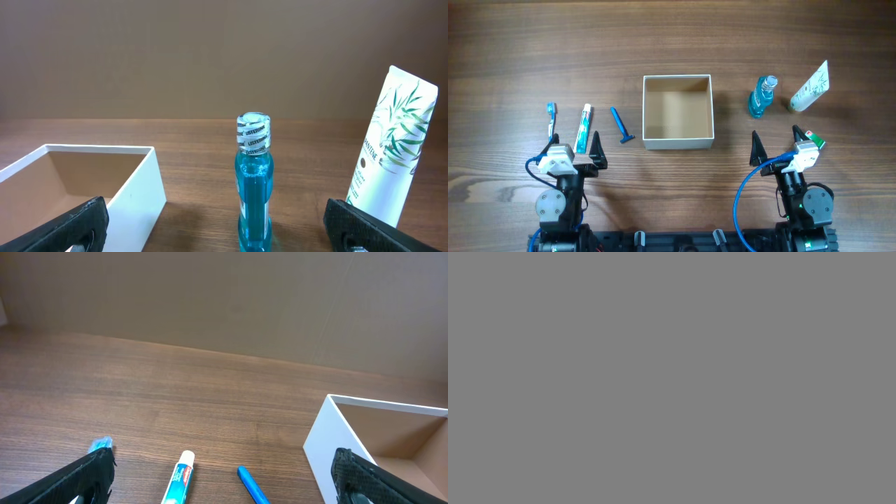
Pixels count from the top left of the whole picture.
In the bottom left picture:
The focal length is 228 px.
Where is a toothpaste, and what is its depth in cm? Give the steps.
Location: (178, 477)
Opposite edges: (171, 475), (190, 483)
Span in the image = √((190 − 171)² + (483 − 475)²) = 21 px
Real span ≈ 2.3 cm
Depth = focal length × real span ÷ span in the image = 228 × 2.3 ÷ 21 = 25.0 cm
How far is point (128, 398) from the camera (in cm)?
39.2
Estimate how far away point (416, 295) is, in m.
0.541
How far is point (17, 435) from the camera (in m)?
0.291
